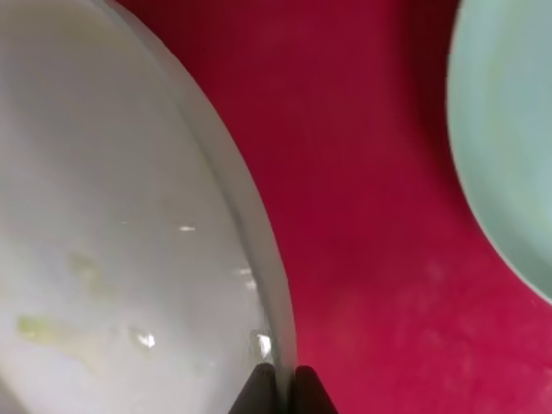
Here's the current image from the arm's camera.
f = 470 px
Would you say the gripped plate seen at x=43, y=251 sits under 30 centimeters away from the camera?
yes
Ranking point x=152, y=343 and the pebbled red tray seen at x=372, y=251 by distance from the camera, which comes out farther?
the pebbled red tray seen at x=372, y=251
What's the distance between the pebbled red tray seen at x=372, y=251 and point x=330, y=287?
2.4 centimeters
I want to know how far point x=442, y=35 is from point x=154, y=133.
11.4 centimeters
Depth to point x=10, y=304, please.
14.5 centimeters
